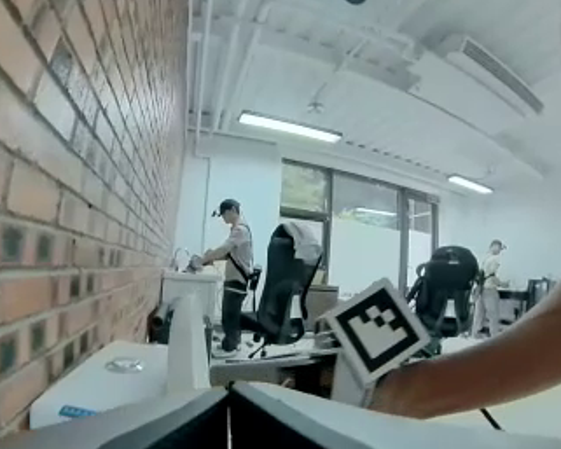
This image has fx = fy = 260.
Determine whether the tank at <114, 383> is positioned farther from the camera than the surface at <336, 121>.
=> no
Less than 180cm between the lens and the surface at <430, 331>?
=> no
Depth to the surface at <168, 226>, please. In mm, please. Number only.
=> 2147
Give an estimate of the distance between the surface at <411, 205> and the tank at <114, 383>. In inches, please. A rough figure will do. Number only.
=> 210
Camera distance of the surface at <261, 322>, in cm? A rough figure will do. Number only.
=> 167
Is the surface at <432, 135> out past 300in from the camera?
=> no
